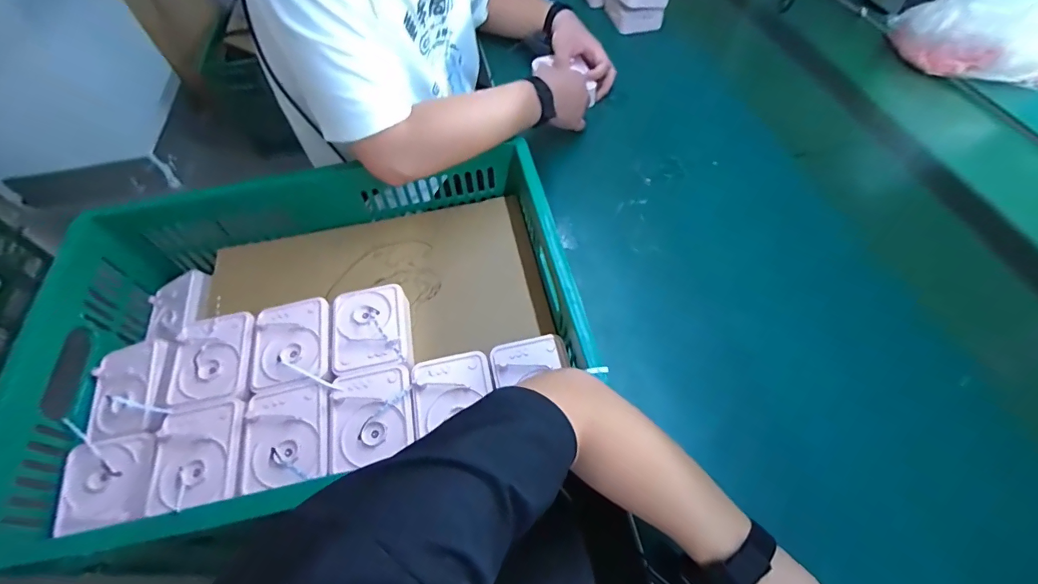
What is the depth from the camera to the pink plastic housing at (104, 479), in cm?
52.0
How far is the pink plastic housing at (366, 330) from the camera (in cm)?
60.3
